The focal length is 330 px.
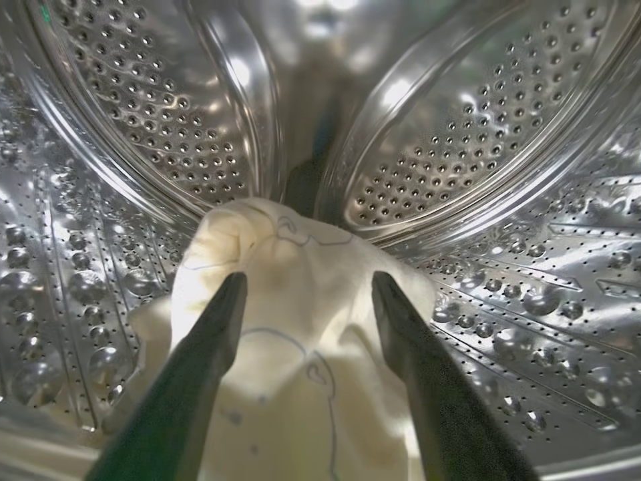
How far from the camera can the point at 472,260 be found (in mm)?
254

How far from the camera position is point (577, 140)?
0.230m

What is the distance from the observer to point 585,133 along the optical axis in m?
0.227

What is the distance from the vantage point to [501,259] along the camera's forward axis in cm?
24.1

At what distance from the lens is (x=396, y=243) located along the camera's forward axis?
0.966 feet

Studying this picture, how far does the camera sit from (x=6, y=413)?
11.8 centimetres

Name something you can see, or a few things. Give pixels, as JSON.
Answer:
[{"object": "soft pale yellow clothes", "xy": [292, 300]}]

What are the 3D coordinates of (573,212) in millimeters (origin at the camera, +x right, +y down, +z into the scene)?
(171, -19, 220)

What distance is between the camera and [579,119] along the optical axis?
0.752 ft

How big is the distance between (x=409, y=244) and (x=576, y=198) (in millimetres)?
123

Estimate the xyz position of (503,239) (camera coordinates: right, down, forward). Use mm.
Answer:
(137, 0, 248)

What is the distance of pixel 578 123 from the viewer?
23.0 centimetres
